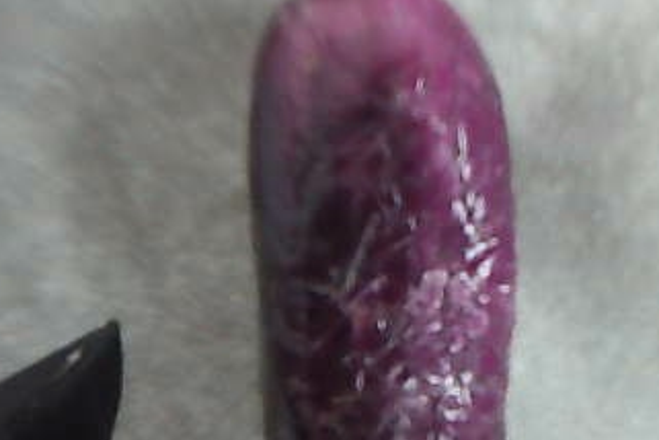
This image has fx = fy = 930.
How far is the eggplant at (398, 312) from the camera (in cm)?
15.1
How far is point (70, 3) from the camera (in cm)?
17.9
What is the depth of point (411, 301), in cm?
14.1
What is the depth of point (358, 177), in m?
0.141
